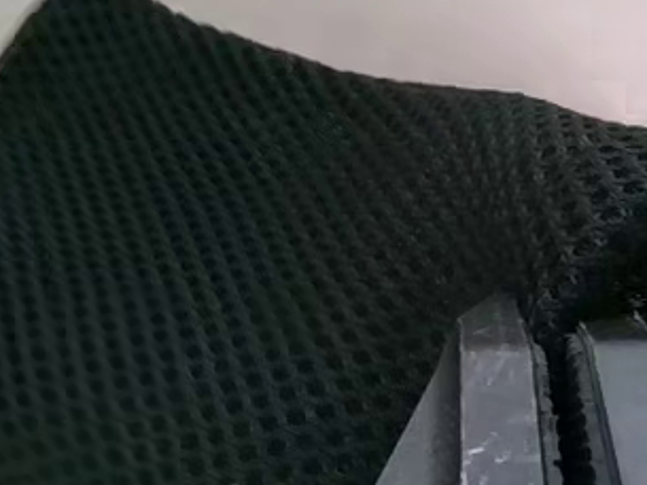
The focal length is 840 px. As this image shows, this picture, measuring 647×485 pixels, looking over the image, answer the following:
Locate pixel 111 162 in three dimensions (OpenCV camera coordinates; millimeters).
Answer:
(-32, -12, 134)

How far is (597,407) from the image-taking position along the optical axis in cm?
6.6

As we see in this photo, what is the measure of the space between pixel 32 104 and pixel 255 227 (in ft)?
0.160

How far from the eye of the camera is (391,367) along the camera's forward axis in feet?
0.333

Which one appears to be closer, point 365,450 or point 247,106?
point 365,450

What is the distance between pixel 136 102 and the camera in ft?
0.457

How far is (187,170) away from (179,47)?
2.5 centimetres

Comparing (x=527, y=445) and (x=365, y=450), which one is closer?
(x=527, y=445)

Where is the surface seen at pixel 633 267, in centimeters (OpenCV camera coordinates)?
(3.2, 0.3, 8.4)

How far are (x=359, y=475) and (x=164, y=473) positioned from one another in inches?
0.95

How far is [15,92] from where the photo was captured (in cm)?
14.7

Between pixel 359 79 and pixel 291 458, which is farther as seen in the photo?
pixel 359 79

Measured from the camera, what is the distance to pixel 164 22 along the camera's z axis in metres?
0.147

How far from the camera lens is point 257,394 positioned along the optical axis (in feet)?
0.344

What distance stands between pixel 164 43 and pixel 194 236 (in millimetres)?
39

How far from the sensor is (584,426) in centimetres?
6.6

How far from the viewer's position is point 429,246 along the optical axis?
106mm
